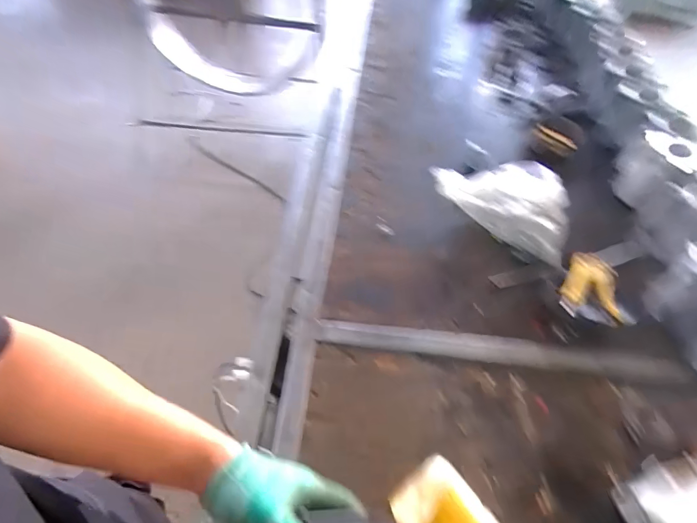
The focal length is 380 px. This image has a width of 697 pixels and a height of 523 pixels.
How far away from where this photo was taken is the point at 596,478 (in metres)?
0.557

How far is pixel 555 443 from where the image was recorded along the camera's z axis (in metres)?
0.581

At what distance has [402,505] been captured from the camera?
0.448m

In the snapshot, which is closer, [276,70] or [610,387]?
[610,387]

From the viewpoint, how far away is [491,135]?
109.7 centimetres

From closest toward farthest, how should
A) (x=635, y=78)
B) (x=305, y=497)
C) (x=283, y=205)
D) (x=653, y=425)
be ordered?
1. (x=305, y=497)
2. (x=653, y=425)
3. (x=635, y=78)
4. (x=283, y=205)

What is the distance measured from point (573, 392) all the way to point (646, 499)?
15.4cm

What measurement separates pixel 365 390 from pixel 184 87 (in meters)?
1.894

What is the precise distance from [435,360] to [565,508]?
0.851ft

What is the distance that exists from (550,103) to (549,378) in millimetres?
801

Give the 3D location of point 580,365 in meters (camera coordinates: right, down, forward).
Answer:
(0.387, 0.173, 0.642)

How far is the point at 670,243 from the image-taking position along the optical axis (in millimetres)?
795

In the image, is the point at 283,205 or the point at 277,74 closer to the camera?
the point at 283,205

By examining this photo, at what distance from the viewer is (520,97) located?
1101 millimetres

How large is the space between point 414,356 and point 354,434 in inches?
6.44

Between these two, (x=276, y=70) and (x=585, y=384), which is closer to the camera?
(x=585, y=384)

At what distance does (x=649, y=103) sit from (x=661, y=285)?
0.491 metres

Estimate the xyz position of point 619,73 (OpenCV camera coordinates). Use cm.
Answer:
(70.0, -48.5, 99.2)

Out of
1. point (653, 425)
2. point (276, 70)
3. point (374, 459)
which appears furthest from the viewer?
point (276, 70)

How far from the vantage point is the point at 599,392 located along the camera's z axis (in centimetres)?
61.2

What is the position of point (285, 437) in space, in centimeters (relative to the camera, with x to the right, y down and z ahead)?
(-9.2, 25.8, 56.2)

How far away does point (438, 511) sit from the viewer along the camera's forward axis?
0.462m

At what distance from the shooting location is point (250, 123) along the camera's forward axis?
196.0cm
